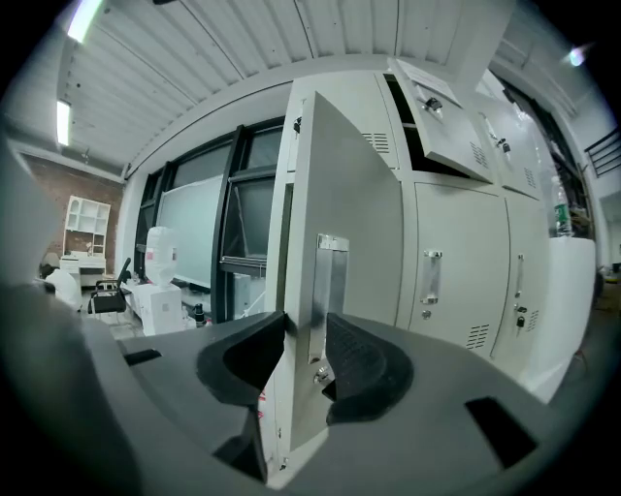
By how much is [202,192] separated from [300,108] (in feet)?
5.589

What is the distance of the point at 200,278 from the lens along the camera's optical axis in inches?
52.73

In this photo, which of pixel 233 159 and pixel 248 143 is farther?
pixel 248 143

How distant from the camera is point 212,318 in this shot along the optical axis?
45.18 inches

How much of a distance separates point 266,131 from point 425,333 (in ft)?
6.625

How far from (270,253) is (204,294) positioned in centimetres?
168.1

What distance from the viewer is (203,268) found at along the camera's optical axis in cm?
133.7

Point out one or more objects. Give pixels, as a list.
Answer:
- tall locker door [354, 184]
- shiny metal pull handle [328, 275]

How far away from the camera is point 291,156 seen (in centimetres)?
33.7

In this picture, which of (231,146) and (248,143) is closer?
(231,146)

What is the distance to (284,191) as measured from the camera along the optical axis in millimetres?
333

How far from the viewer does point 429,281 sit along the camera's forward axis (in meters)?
0.240

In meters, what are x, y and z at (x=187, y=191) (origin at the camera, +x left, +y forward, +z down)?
(1.633, 1.589, -0.704)

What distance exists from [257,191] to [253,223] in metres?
0.307

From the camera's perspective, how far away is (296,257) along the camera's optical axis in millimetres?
100

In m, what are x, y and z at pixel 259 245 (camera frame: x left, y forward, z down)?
(0.465, 1.354, 0.023)

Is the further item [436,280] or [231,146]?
[231,146]

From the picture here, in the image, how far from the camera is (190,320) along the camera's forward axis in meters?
1.164
